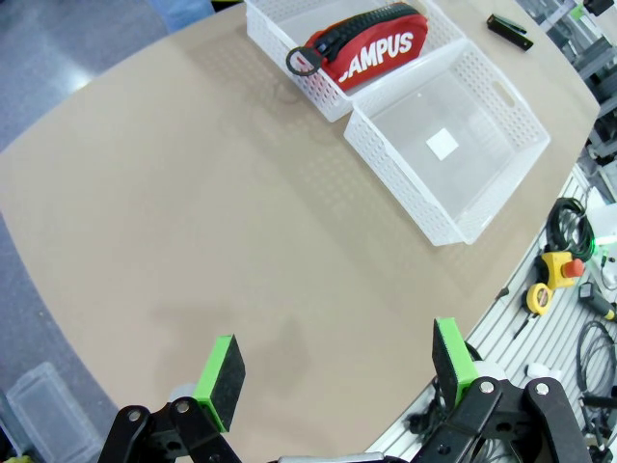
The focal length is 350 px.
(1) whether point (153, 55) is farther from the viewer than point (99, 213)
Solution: yes
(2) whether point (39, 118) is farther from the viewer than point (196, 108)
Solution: yes
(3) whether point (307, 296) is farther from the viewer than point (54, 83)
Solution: no
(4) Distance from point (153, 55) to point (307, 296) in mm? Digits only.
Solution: 391
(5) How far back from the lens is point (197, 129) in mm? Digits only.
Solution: 405
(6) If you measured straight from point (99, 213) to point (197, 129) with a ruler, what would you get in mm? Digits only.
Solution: 157
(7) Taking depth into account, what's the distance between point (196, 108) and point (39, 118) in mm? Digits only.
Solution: 1433
